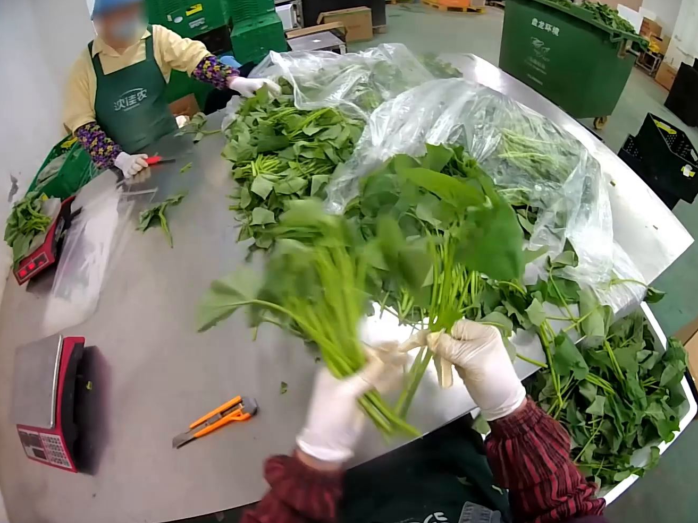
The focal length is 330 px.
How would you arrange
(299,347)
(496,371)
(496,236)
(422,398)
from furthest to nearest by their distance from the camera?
(299,347), (422,398), (496,371), (496,236)

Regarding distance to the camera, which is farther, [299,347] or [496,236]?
[299,347]

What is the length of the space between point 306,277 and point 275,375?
0.877 ft

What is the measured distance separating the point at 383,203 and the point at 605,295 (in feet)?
1.692

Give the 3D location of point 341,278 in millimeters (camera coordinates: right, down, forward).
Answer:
(-8, 19, 352)

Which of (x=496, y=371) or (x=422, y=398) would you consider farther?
(x=422, y=398)

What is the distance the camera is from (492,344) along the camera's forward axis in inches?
12.04

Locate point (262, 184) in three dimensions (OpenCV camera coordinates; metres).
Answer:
(-0.185, -0.162, 0.659)

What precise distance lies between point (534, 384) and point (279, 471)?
1.884 feet

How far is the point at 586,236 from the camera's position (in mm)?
571

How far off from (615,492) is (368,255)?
28.47 inches

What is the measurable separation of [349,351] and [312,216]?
162 mm

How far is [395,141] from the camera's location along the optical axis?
704mm

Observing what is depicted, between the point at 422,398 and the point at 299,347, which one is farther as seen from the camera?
the point at 299,347

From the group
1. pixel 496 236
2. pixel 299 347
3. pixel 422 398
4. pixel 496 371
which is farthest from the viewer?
pixel 299 347

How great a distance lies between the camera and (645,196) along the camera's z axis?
2.227 ft

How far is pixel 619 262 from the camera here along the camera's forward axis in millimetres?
562

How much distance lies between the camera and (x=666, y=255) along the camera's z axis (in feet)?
1.863

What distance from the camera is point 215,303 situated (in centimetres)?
32.7

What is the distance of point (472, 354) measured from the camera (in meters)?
0.303

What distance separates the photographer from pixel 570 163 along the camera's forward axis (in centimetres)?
62.3

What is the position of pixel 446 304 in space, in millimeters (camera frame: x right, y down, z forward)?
(91, 40, 294)

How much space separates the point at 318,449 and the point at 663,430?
80.0 cm
